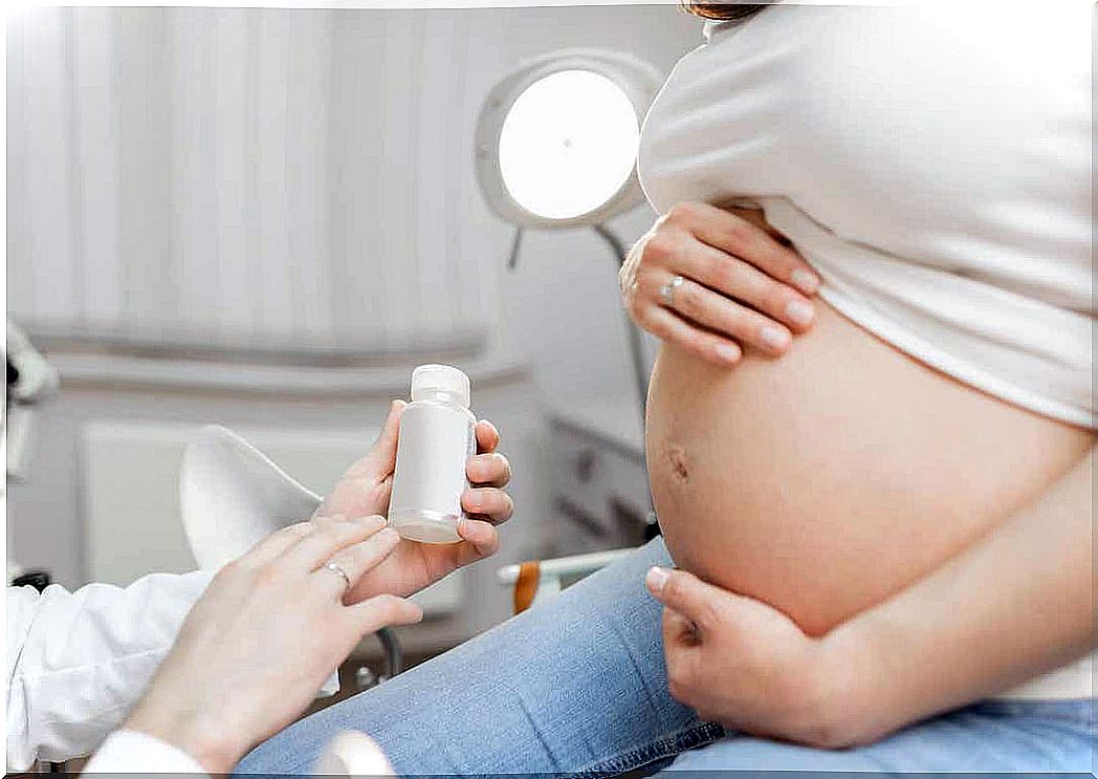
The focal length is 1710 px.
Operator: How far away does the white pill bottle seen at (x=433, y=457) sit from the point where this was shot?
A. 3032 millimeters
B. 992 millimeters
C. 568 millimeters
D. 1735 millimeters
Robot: B
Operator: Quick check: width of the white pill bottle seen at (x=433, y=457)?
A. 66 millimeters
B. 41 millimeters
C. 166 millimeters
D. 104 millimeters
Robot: B
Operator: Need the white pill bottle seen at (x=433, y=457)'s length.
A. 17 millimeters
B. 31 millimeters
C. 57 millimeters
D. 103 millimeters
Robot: D
